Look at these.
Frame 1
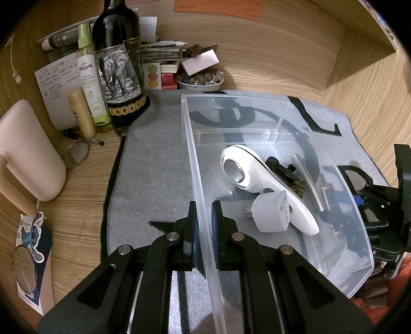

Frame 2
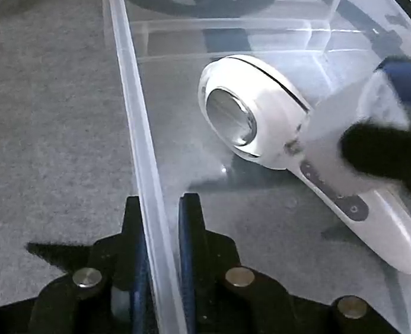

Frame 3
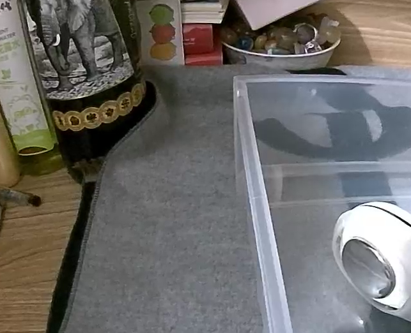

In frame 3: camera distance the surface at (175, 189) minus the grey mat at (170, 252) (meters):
0.03
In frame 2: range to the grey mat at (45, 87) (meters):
0.19
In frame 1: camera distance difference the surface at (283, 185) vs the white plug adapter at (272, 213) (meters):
0.03
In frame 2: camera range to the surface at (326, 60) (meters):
0.25
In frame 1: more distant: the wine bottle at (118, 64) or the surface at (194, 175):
wine bottle at (118, 64)
